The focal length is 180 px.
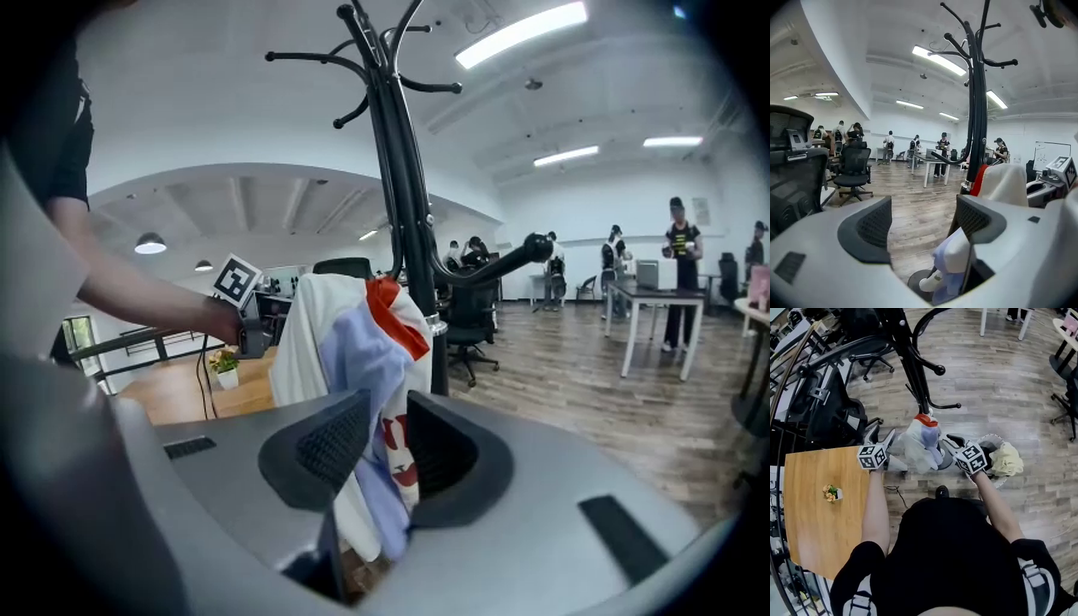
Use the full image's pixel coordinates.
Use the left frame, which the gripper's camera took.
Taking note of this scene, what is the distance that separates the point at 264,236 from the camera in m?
5.279

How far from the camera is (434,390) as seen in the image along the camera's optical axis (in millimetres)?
222

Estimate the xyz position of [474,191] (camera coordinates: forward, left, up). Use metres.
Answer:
(3.013, -1.695, 2.255)

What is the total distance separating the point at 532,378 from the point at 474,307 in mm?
927

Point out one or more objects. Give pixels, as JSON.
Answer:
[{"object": "shirt", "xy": [362, 360]}]

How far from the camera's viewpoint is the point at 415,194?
0.619 feet

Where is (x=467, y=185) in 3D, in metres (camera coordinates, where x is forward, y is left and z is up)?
(2.855, -1.472, 2.225)

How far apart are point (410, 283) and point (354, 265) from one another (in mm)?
704

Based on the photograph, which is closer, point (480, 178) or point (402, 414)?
point (402, 414)

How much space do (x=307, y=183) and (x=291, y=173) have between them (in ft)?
8.901

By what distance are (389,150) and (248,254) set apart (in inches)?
270.73

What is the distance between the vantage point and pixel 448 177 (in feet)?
8.205

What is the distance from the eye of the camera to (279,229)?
5.549 m

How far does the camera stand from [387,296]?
0.183m

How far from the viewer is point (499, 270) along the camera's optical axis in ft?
0.420

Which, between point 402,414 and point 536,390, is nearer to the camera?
point 402,414

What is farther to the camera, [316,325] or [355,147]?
[355,147]

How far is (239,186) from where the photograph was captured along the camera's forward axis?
2.912 meters
